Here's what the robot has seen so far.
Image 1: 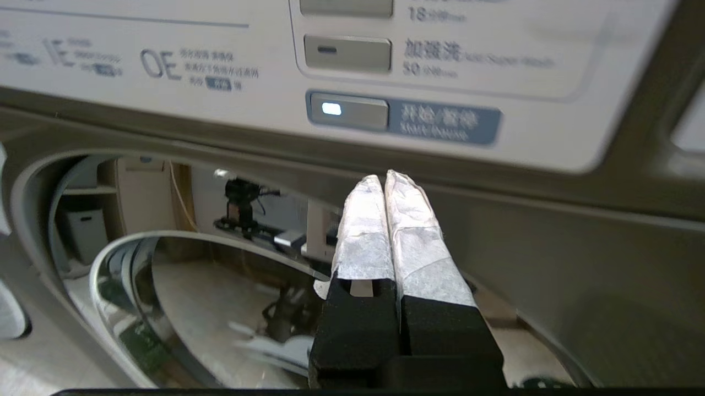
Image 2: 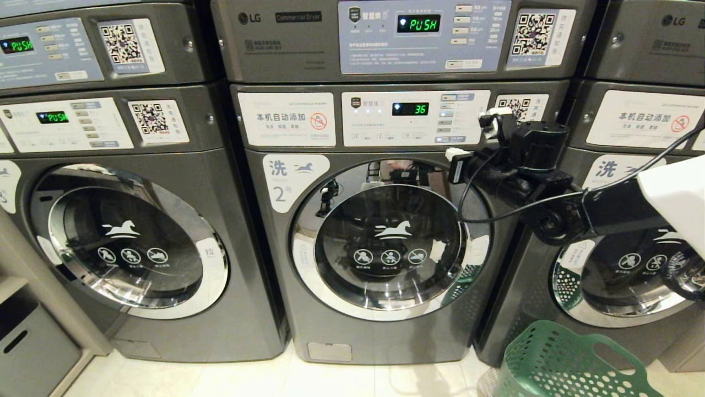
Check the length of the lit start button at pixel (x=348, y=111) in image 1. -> Along its longest axis, the lit start button at pixel (x=348, y=111) in image 1 measures 0.030 m.
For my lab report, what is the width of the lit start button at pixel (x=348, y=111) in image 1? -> The real-world width of the lit start button at pixel (x=348, y=111) in image 1 is close to 0.012 m.
